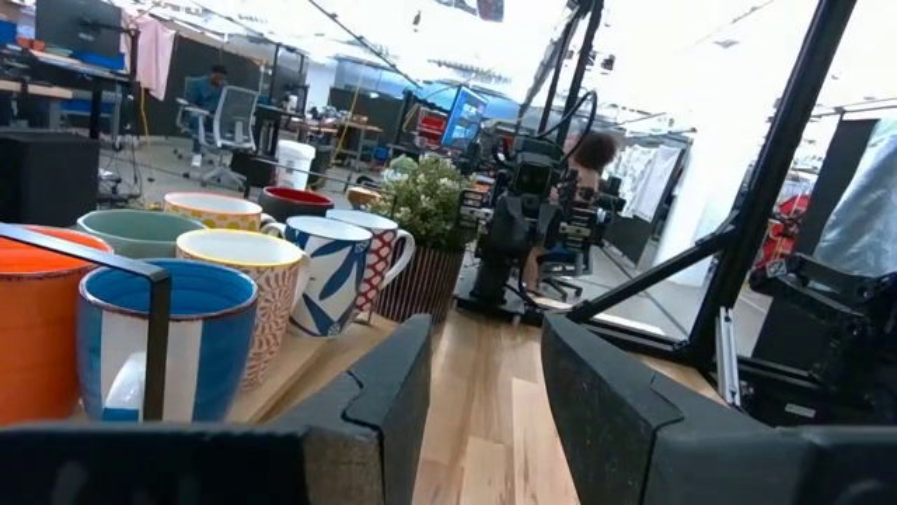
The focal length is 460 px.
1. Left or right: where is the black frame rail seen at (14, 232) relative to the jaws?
left
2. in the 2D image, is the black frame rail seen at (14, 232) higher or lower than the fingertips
higher
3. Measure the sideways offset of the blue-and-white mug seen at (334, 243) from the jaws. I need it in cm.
left by 12.0 cm
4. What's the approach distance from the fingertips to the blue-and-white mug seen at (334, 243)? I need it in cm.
30.1 cm
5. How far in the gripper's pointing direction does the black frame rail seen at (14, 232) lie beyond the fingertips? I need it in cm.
10.1 cm
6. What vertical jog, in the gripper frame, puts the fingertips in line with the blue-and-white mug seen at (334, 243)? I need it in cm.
down by 7.6 cm
